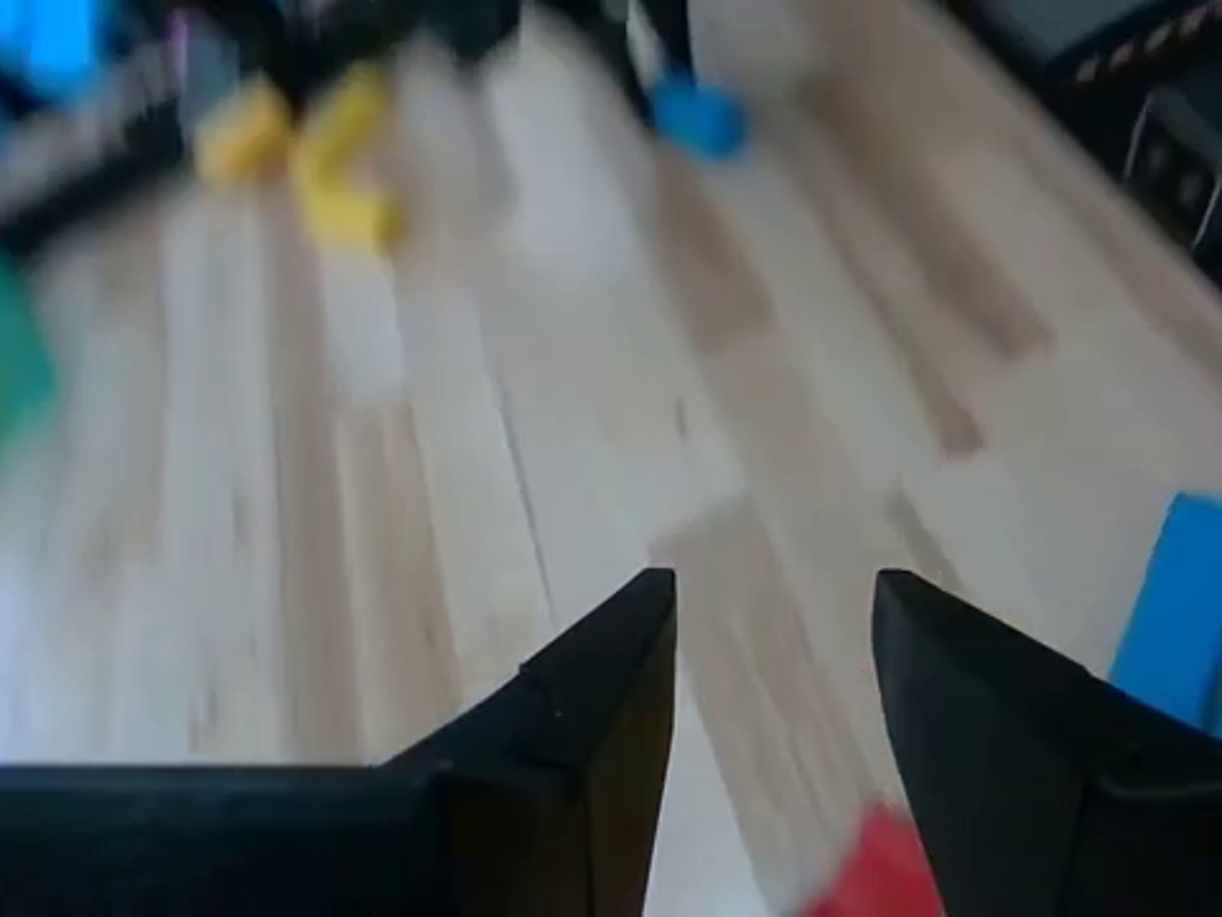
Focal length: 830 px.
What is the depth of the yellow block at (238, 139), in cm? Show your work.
Actual size ≈ 7.5 cm
Edge pixels: (197, 172), (286, 103)
Size in pixels = sqrt((286 - 197)^2 + (172 - 103)^2) = 113 px
Distance from the camera = focal length * actual size / size in pixels = 830 * 7.5 / 113 = 55.1 cm
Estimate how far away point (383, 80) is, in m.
0.561
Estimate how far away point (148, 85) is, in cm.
65.2
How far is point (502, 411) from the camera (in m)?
0.383
